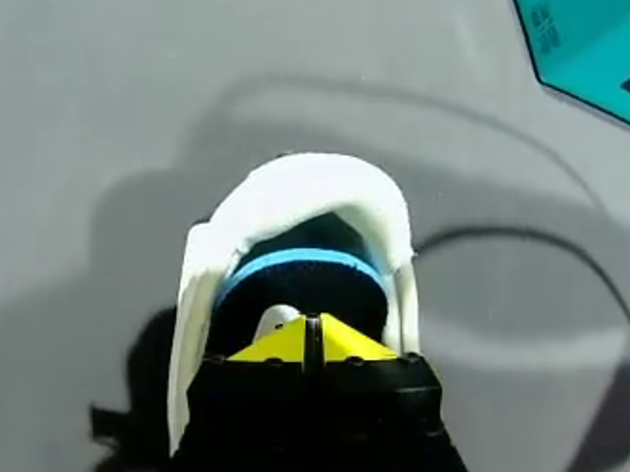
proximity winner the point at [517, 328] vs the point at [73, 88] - the point at [73, 88]
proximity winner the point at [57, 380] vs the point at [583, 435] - the point at [57, 380]
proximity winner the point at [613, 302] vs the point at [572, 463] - the point at [572, 463]
